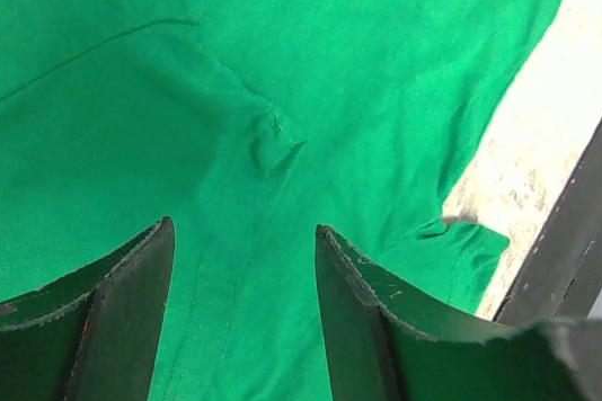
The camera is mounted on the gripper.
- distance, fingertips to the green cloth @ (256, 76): 9.4 cm.
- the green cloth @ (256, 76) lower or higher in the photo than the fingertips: Higher.
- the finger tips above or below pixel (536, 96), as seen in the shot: Below.
